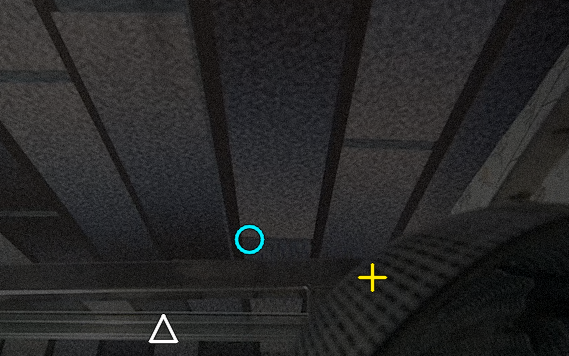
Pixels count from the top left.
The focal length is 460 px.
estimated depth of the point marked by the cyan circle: 510 mm
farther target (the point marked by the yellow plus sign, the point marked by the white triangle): the point marked by the white triangle
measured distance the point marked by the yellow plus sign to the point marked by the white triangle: 704 mm
